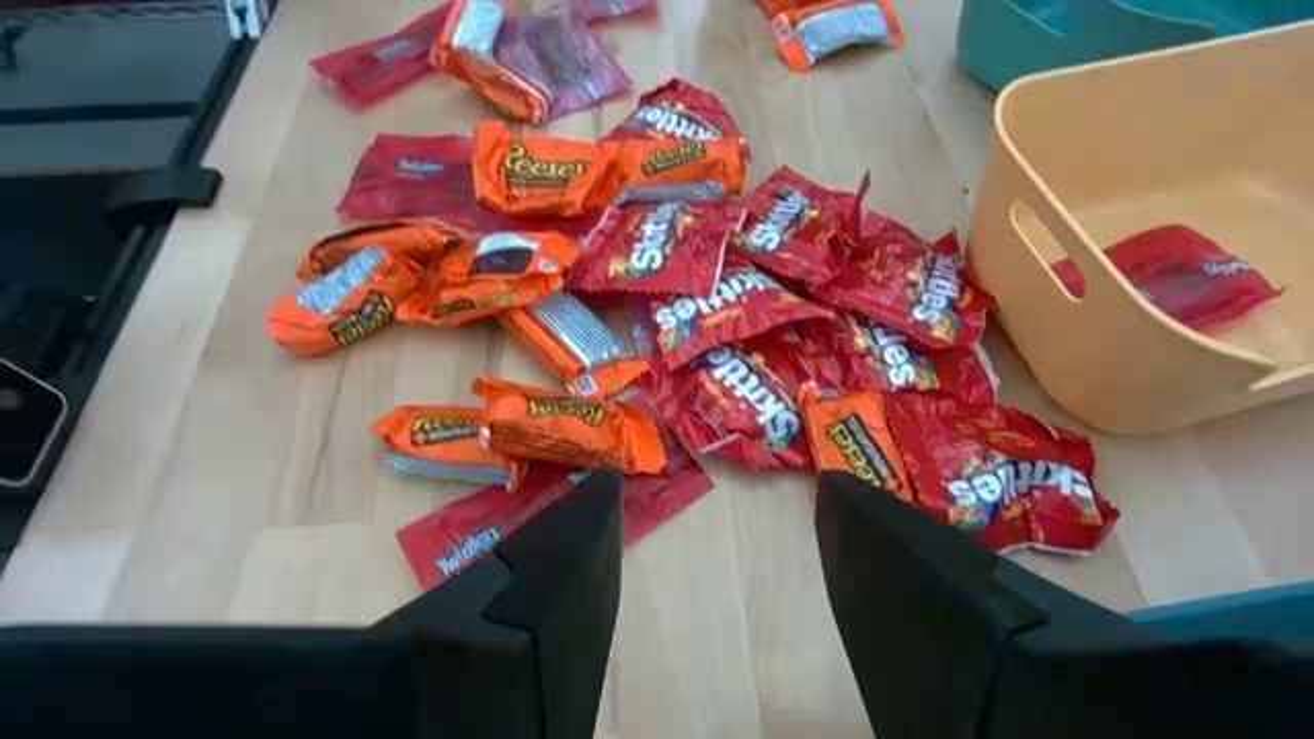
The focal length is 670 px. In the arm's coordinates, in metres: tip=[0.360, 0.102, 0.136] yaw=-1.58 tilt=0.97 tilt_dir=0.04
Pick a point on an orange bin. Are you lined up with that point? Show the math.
Orange bin: pixel (1152, 140)
Going straight down, the gripper lands at: (726, 666)
Gap right in the picture ≈ 0.211 m
Gap up in the picture ≈ 0.217 m
Picture right, in the arm's axes = (cos(yaw), sin(yaw)) = (cos(-1.58), sin(-1.58)) = (-0.009, -1.000)
Picture up, in the arm's axes = (-sin(yaw), cos(yaw)) = (1.000, -0.009)
Move = gap right × picture right + gap up × picture up = 0.211 × (-0.009, -1.000) + 0.217 × (1.000, -0.009) = (0.215, -0.213) m
New position = tip + move = (0.360, 0.102) + (0.215, -0.213) = (0.575, -0.111) m
Length of the move = √(0.215² + (-0.213)²) = 0.303 m
Lined up (within 0.02 m)? 0.303 ≥ 0.02, so no
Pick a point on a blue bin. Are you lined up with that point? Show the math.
Blue bin: pixel (1023, 37)
Going straight down, the gripper lands at: (726, 666)
Gap right in the picture ≈ 0.172 m
Gap up in the picture ≈ 0.295 m
Picture right, in the arm's axes = (cos(yaw), sin(yaw)) = (cos(-1.58), sin(-1.58)) = (-0.009, -1.000)
Picture up, in the arm's axes = (-sin(yaw), cos(yaw)) = (1.000, -0.009)
Move = gap right × picture right + gap up × picture up = 0.172 × (-0.009, -1.000) + 0.295 × (1.000, -0.009) = (0.293, -0.175) m
New position = tip + move = (0.360, 0.102) + (0.293, -0.175) = (0.653, -0.073) m
Length of the move = √(0.293² + (-0.175)²) = 0.341 m
Lined up (within 0.02 m)? 0.341 ≥ 0.02, so no
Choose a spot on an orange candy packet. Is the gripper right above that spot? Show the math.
Orange candy packet: pixel (549, 428)
Going straight down, the gripper lands at: (726, 666)
Gap right in the picture ≈ -0.061 m
Gap up in the picture ≈ 0.076 m
Picture right, in the arm's axes = (cos(yaw), sin(yaw)) = (cos(-1.58), sin(-1.58)) = (-0.009, -1.000)
Picture up, in the arm's axes = (-sin(yaw), cos(yaw)) = (1.000, -0.009)
Move = gap right × picture right + gap up × picture up = -0.061 × (-0.009, -1.000) + 0.076 × (1.000, -0.009) = (0.077, 0.060) m
New position = tip + move = (0.360, 0.102) + (0.077, 0.060) = (0.437, 0.162) m
Length of the move = √(0.077² + 0.060²) = 0.098 m
Lined up (within 0.02 m)? 0.098 ≥ 0.02, so no
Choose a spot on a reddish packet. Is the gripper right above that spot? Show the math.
Reddish packet: pixel (653, 249)
Going straight down, the gripper lands at: (726, 666)
Gap right in the picture ≈ -0.023 m
Gap up in the picture ≈ 0.167 m
Picture right, in the arm's axes = (cos(yaw), sin(yaw)) = (cos(-1.58), sin(-1.58)) = (-0.009, -1.000)
Picture up, in the arm's axes = (-sin(yaw), cos(yaw)) = (1.000, -0.009)
Move = gap right × picture right + gap up × picture up = -0.023 × (-0.009, -1.000) + 0.167 × (1.000, -0.009) = (0.167, 0.021) m
New position = tip + move = (0.360, 0.102) + (0.167, 0.021) = (0.527, 0.123) m
Length of the move = √(0.167² + 0.021²) = 0.168 m
Lined up (within 0.02 m)? 0.168 ≥ 0.02, so no
